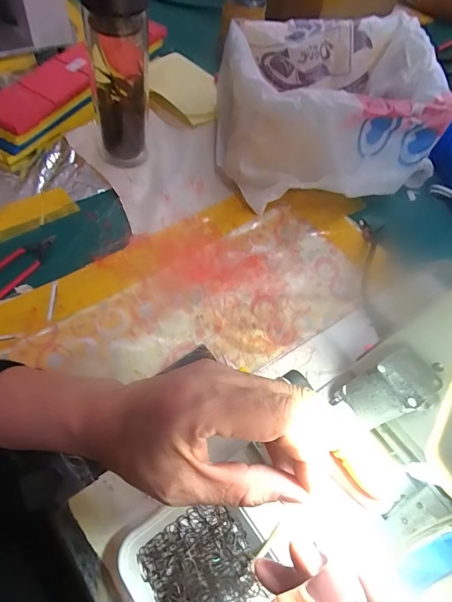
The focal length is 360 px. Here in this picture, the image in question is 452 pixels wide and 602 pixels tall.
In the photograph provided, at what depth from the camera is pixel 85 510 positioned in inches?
11.17

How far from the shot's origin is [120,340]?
0.37 metres

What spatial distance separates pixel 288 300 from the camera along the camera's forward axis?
43.8 cm

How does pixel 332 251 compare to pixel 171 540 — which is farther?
pixel 332 251

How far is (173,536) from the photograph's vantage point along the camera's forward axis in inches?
11.08

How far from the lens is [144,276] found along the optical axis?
420 mm

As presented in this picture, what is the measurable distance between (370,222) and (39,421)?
506 mm

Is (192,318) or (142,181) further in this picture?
(142,181)

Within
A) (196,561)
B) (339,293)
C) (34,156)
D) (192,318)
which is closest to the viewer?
(196,561)

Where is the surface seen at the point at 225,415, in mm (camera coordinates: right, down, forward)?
(-1, 54, 168)

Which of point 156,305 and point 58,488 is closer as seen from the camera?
point 58,488

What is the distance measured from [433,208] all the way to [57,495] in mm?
651

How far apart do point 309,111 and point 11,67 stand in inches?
25.15

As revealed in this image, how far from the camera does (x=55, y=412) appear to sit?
23.8 cm

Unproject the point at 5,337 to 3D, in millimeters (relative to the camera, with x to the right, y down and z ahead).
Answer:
(-229, 38, 356)

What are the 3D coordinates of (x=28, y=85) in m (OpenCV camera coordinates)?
(-0.309, -0.331, 0.572)

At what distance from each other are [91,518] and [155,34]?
30.72 inches

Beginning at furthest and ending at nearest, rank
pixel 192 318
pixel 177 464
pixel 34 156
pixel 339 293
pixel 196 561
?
pixel 34 156 → pixel 339 293 → pixel 192 318 → pixel 196 561 → pixel 177 464

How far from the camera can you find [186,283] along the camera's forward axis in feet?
1.38

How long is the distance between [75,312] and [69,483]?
0.572ft

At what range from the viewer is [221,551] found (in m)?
0.28

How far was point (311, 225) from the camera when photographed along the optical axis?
0.52 m

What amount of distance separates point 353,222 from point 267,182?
0.479 ft
